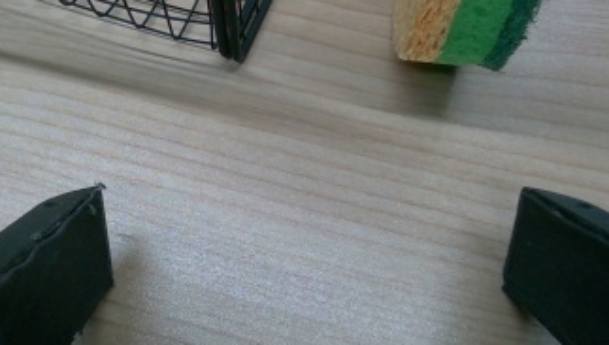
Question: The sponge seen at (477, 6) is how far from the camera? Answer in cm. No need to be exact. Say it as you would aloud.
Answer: Nine centimetres.

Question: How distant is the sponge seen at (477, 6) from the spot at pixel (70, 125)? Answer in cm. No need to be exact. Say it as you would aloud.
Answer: Eleven centimetres.

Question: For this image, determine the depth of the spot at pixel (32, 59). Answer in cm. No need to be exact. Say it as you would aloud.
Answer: Twelve centimetres.

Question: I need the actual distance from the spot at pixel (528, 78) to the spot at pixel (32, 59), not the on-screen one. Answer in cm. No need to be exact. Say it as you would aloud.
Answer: Fifteen centimetres.

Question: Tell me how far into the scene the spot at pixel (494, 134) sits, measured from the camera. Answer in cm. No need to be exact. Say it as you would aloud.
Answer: Twelve centimetres.

